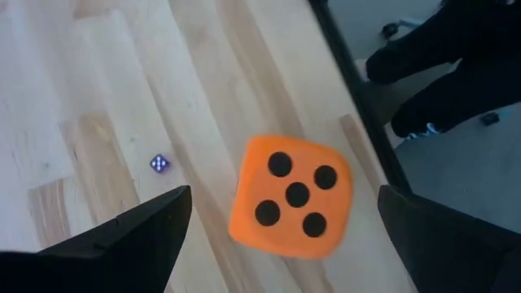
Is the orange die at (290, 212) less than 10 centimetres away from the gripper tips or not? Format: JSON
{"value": true}
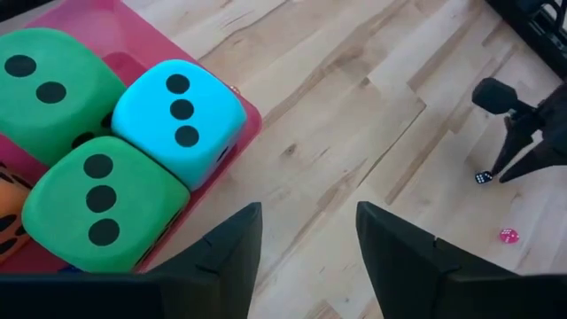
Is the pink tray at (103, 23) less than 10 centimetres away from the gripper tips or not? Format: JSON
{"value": false}
